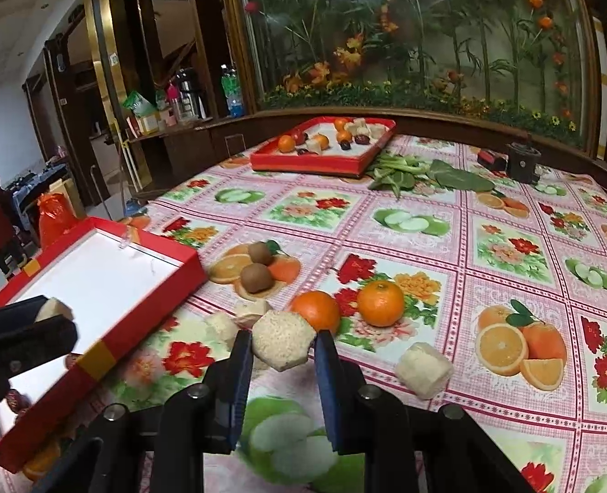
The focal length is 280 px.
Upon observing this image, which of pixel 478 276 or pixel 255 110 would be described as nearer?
pixel 478 276

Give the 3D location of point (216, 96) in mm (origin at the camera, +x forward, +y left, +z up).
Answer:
(1403, 480, 883)

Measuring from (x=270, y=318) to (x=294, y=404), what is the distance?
6.7cm

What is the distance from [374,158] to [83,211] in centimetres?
110.3

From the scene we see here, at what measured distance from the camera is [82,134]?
2540mm

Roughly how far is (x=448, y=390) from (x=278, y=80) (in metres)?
1.546

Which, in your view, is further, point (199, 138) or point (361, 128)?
point (199, 138)

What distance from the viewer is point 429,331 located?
17.8 cm

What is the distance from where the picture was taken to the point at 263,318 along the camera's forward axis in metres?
0.119

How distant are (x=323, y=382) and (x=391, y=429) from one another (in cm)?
3.5

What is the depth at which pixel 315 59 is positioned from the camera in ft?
3.812

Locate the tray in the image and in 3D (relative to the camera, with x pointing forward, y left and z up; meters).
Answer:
(103, 278), at (0.250, 0.218, -0.031)

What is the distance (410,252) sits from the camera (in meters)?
0.251

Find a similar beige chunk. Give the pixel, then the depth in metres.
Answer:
(282,339), 0.109 metres

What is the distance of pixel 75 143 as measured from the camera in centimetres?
247.9

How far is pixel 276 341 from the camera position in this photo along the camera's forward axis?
109 mm

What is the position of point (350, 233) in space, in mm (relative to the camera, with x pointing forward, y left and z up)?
(286, -48, 13)

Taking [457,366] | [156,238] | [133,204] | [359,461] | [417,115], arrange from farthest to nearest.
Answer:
[133,204], [417,115], [156,238], [457,366], [359,461]

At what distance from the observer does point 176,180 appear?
1.452 metres
